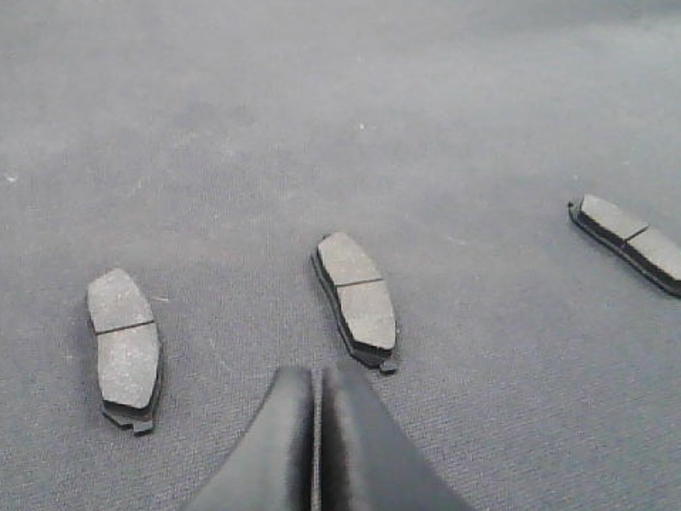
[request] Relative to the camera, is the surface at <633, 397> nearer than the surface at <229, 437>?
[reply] nope
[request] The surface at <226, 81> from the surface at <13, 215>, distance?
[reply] Straight line: 23.6 centimeters.
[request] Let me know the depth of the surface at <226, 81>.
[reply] About 62.1 centimeters from the camera.
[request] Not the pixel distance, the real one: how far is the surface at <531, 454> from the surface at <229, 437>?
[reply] approx 16.1 centimeters
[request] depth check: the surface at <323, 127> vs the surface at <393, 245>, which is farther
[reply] The farther one is the surface at <323, 127>.
